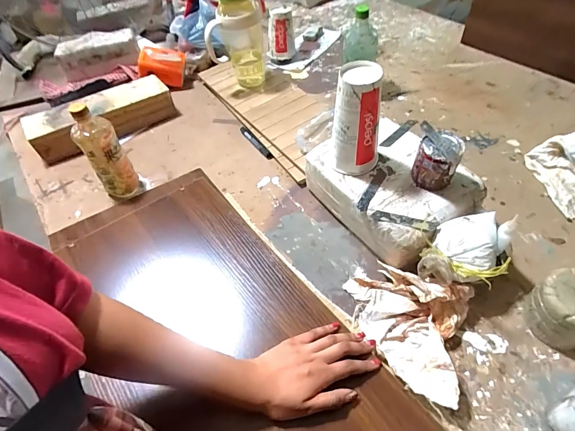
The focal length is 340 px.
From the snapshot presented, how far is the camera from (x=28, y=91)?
1093 millimetres

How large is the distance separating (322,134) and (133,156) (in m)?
0.493

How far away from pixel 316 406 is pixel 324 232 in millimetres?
316

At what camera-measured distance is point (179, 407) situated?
1.410 feet

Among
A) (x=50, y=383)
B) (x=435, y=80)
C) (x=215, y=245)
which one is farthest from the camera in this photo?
(x=435, y=80)

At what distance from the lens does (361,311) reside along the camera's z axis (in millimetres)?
534

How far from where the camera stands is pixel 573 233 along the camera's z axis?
59.7 centimetres

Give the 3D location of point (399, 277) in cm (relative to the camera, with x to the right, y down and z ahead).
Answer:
(17.6, 9.7, 52.8)

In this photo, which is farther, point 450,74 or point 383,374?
point 450,74

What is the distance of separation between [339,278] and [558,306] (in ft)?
0.991

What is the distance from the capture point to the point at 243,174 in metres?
0.776

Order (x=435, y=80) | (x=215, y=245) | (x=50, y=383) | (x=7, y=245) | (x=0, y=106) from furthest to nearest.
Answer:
(x=0, y=106)
(x=435, y=80)
(x=215, y=245)
(x=7, y=245)
(x=50, y=383)

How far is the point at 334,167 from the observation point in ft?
1.982

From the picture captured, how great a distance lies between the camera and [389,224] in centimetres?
53.0

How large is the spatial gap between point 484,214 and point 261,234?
37.8 cm

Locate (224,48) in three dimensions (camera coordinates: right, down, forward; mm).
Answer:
(-185, -487, 985)

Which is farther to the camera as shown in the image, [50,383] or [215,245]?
[215,245]

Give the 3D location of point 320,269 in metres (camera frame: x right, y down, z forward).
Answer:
(0.060, 0.097, 0.604)

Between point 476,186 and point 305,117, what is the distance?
1.402ft

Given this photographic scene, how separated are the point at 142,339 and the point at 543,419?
0.514 meters

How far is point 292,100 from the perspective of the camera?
2.919ft

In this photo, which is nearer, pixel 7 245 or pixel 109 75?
pixel 7 245

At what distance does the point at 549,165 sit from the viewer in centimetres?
68.0
